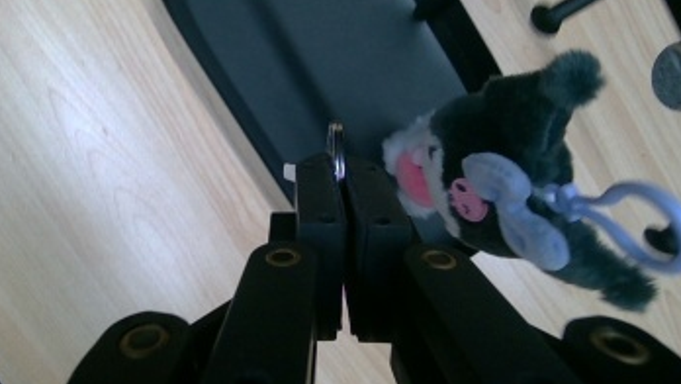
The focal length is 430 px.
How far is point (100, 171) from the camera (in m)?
0.277
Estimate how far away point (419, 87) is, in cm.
28.7
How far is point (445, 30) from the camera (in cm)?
28.2
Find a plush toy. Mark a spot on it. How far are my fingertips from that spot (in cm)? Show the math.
Where the fingertips would meet: pixel (334, 201), depth ≈ 11.2 cm
Plush toy: pixel (478, 161), depth ≈ 17.0 cm
Ahead = object depth - fingertip depth = 17.0 - 11.2 = 5.8 cm
Right of the fingertips ≈ 6.3 cm
Down from the fingertips ≈ -1.2 cm
Total distance = sqrt(ahead^2 + right^2 + down^2) = sqrt(5.8^2 + 6.3^2 + (-1.2)^2) = 8.6 cm
